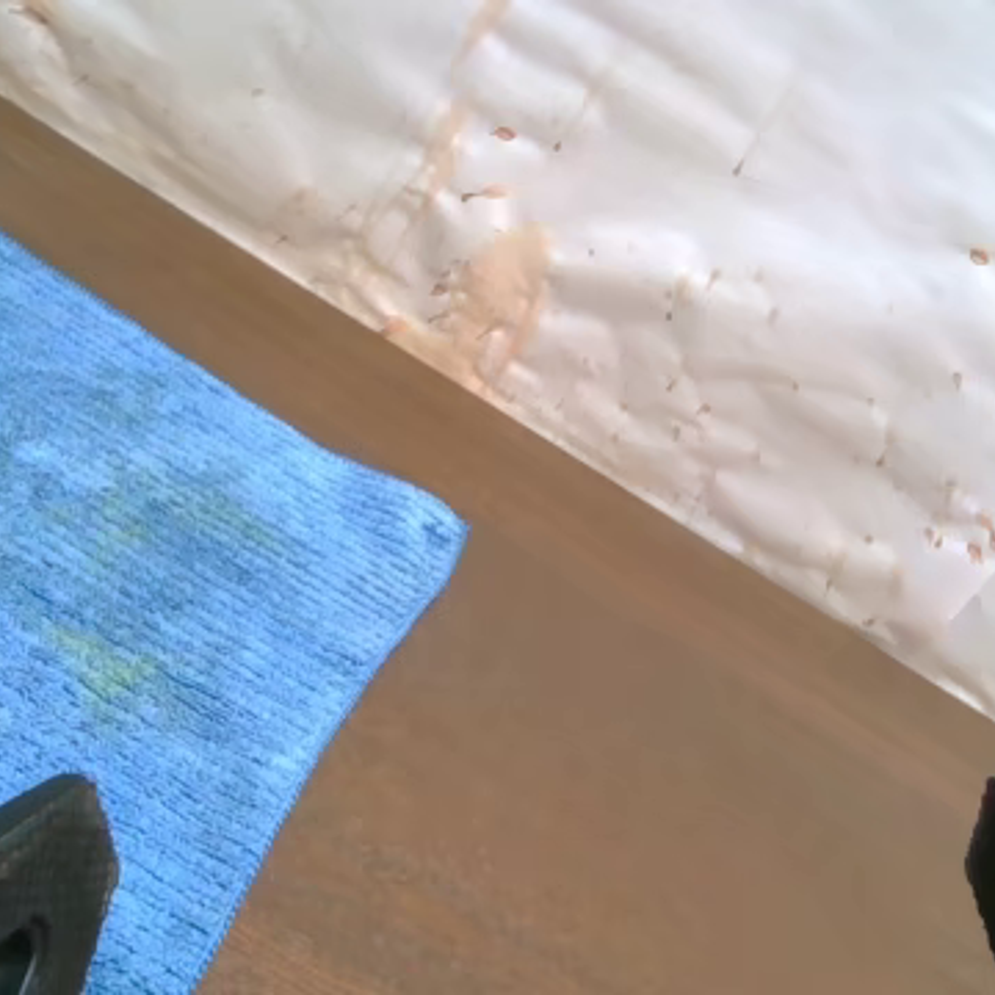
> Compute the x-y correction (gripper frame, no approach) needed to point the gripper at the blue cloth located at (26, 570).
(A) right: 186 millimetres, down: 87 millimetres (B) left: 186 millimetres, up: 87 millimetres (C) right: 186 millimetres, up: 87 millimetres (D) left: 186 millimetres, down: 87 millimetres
(D) left: 186 millimetres, down: 87 millimetres
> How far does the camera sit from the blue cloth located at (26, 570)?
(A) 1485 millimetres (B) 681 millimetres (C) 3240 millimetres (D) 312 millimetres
(D) 312 millimetres
